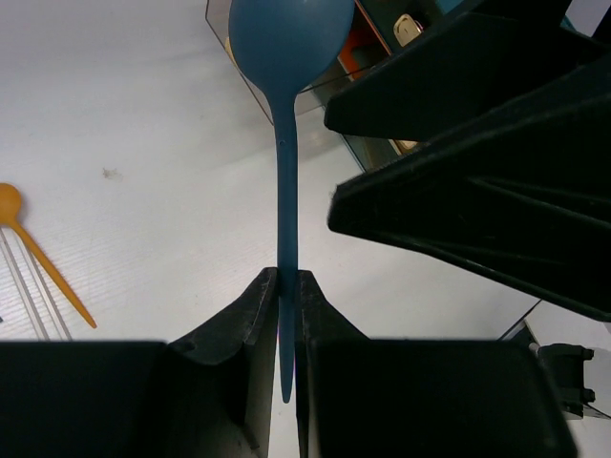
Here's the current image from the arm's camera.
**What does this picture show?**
A dark gripper holds a spoon above a white surface, with another utensil to the left and a green unit with a clear-sided compartment at the top.

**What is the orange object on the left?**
It looks like an orange spoon lying on the white surface.

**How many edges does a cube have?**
A cube has 12 edges.

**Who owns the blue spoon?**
The photo doesn't show who owns it, so I can't tell.

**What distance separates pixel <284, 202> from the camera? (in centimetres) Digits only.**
12.6

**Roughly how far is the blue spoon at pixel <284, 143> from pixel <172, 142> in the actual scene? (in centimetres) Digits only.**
38.8

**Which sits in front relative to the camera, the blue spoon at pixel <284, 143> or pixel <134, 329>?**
blue spoon at pixel <284, 143>

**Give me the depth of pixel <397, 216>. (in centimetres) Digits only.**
9.3

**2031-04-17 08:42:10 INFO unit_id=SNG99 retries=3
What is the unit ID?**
SNG99

